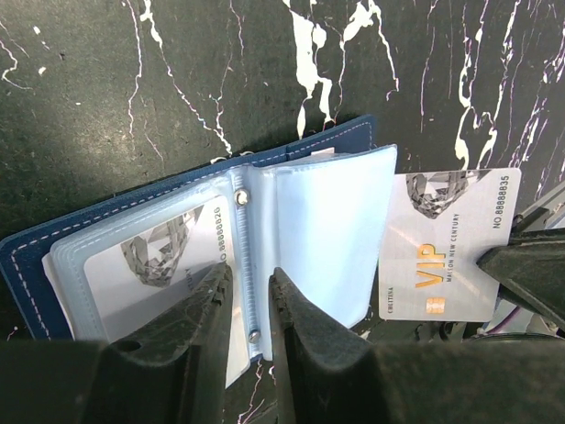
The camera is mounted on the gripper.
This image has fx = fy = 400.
Operator: how far is the hand from the pale credit card @ (451, 210) at the finger tips
(A) 2 inches
(B) 4 inches
Robot: (B)
Operator: Does the TCP fall short of the wallet after 1.3 inches along its heading?
(A) Yes
(B) No
Robot: (B)
Operator: Please say if the wallet is on the left or right of the tool.
(A) left
(B) right
Robot: (B)
